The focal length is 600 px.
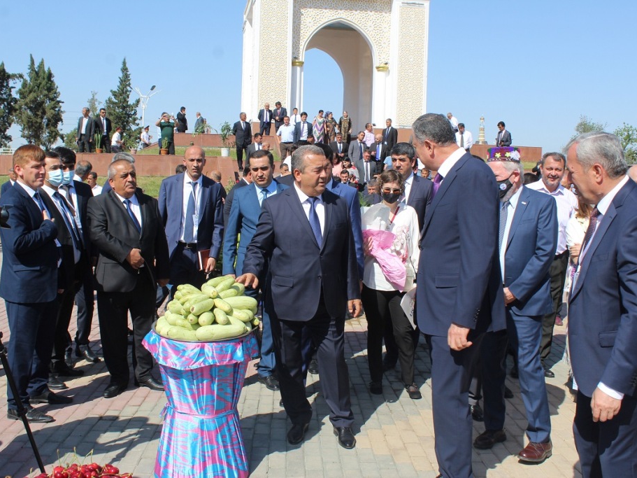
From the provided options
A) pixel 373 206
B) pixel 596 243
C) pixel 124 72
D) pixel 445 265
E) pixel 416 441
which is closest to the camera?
pixel 596 243

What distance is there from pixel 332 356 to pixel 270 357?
1.58 metres

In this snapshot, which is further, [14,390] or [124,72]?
[124,72]

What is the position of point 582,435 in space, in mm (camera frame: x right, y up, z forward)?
(1388, -1035, 3182)

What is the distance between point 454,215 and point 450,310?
568 mm

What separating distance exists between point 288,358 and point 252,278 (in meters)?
0.71

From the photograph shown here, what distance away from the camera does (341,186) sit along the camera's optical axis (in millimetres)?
6105

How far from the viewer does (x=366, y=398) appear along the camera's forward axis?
5642 mm

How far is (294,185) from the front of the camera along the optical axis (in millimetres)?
4768

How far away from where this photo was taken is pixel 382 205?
231 inches

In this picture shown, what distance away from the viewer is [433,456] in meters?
4.41

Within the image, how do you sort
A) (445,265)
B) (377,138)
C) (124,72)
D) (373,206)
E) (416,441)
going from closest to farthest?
(445,265)
(416,441)
(373,206)
(377,138)
(124,72)

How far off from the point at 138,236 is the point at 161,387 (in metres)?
1.44

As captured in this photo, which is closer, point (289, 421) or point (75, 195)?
point (289, 421)

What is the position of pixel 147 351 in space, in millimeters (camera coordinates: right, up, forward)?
(-1646, -1081, 5755)

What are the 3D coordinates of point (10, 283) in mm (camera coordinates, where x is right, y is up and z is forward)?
(-2497, -356, 4840)

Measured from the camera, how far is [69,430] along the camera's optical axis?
4.71 meters

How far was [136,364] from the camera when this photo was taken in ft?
19.4

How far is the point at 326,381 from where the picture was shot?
4638 millimetres

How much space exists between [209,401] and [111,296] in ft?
6.72

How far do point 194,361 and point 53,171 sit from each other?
3022mm

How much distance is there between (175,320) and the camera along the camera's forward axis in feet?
12.7

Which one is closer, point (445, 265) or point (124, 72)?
point (445, 265)
